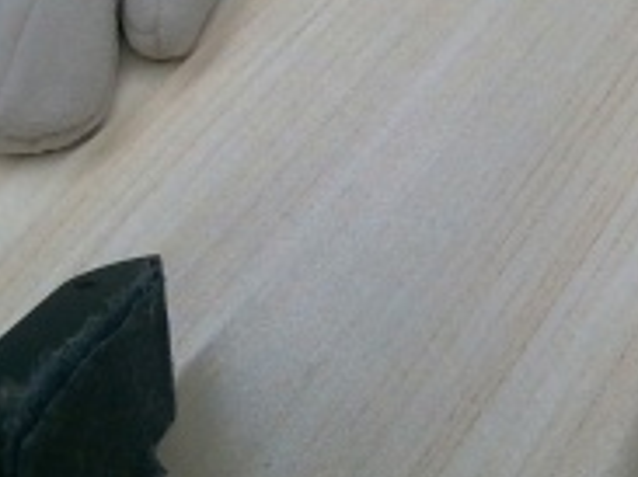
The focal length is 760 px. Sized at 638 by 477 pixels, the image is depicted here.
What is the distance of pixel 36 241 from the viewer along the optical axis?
0.402 feet

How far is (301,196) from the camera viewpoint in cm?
12.2

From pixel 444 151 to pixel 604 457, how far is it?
5.4cm

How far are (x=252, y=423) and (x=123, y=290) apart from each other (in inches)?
1.30

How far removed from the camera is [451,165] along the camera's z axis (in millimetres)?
122

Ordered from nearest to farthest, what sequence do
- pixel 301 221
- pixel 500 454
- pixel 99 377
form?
pixel 99 377, pixel 500 454, pixel 301 221

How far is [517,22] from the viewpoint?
136 mm

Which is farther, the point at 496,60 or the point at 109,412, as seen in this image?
the point at 496,60

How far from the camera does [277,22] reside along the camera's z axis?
14.1 centimetres

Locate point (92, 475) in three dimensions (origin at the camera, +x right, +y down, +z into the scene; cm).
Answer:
(-2.1, 2.2, 7.3)

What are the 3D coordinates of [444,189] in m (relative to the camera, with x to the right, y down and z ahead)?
(0.020, -0.008, 0.120)

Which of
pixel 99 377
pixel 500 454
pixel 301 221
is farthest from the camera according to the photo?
pixel 301 221

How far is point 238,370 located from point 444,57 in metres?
0.066

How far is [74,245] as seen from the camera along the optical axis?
0.399ft

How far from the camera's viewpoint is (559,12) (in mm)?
136

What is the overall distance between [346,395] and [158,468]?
0.087 ft

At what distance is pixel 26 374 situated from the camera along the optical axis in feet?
0.219

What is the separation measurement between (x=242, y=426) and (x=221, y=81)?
0.061m

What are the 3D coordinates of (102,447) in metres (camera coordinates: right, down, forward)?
(-0.021, 0.020, 0.075)

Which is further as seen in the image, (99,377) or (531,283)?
(531,283)

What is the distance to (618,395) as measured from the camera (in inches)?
4.00

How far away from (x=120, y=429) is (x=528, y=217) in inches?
2.72
